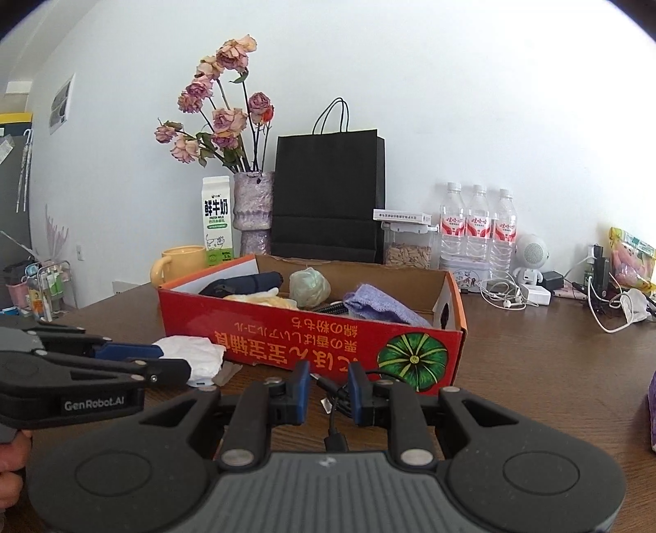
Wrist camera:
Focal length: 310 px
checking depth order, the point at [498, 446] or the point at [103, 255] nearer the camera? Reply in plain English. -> Of the point at [103, 255] and the point at [498, 446], the one nearer the lens is the point at [498, 446].
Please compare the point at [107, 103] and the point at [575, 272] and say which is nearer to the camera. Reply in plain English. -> Checking the point at [107, 103] against the point at [575, 272], the one with less depth is the point at [575, 272].
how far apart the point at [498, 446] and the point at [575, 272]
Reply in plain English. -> The distance from the point at [498, 446] to the point at [575, 272] is 794 mm.
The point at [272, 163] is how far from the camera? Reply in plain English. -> In camera coordinates, the point at [272, 163] has a depth of 784 mm.
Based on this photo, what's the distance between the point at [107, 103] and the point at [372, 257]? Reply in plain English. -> From the point at [107, 103] to the point at [372, 257] it is 1471 mm.
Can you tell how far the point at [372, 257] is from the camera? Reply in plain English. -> The range from the camera to the point at [372, 257] is 655 mm.
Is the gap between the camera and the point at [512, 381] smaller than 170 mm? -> Nope
